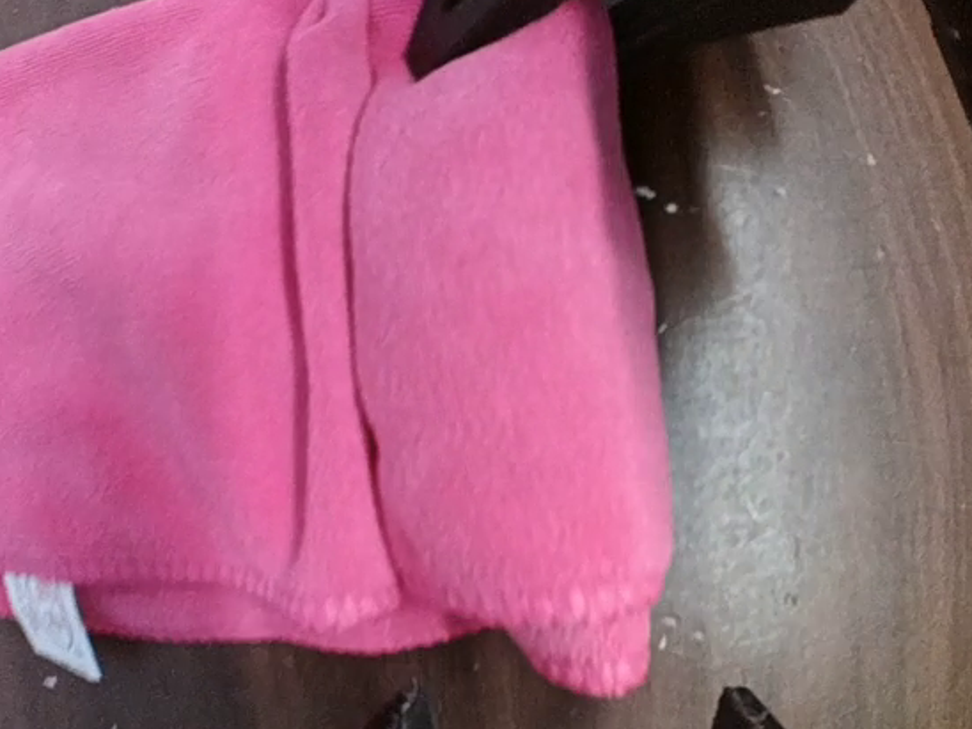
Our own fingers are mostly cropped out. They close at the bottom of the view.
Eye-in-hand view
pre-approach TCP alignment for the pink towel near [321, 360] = Left by 4.3 cm and up by 5.4 cm
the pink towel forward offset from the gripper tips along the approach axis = 2.8 cm
